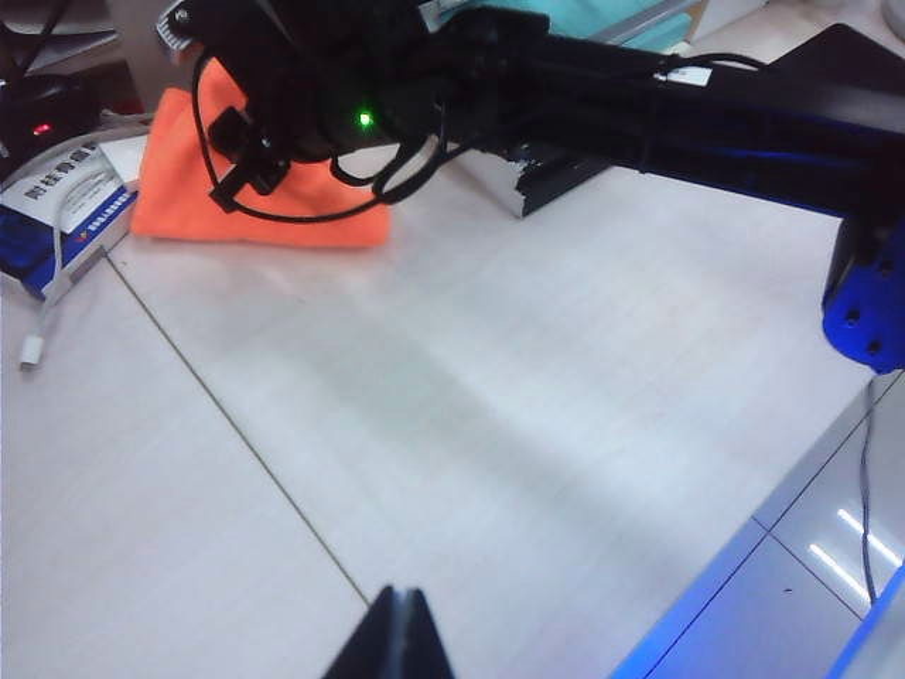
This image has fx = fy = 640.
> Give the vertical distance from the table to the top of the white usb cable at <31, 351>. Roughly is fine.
~3 centimetres
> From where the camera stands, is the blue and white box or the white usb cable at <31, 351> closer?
the white usb cable
